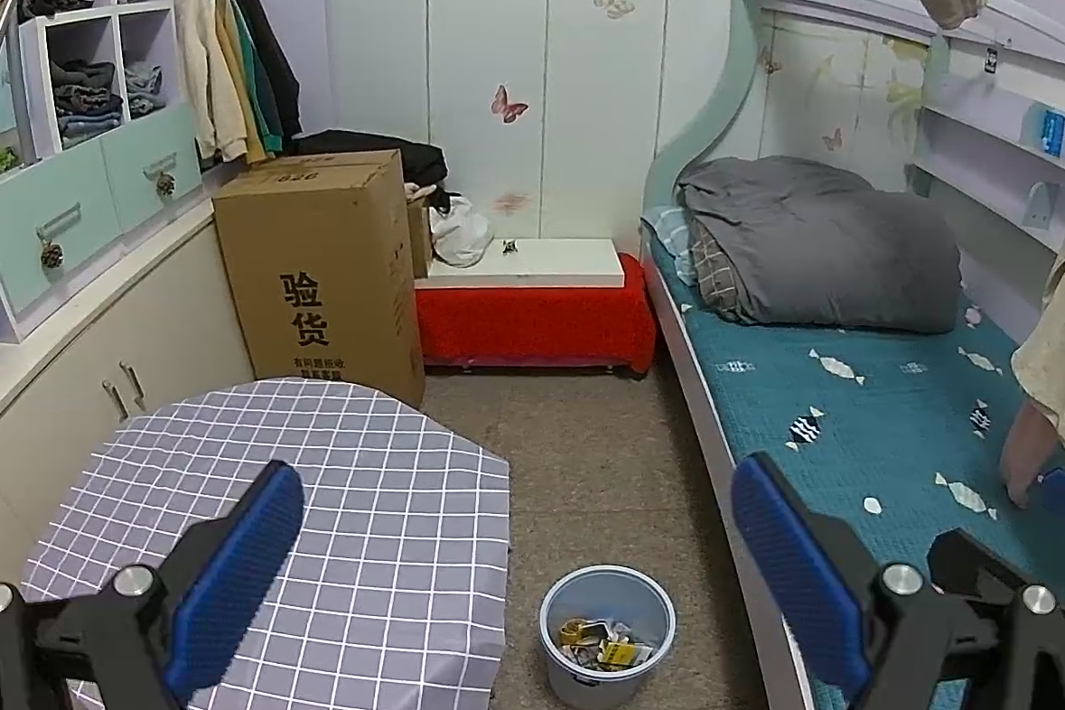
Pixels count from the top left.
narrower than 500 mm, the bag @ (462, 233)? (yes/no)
Yes
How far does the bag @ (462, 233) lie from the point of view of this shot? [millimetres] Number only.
1820
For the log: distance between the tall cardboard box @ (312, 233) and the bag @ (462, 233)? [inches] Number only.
24.9
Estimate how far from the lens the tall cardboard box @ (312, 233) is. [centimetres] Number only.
127.7
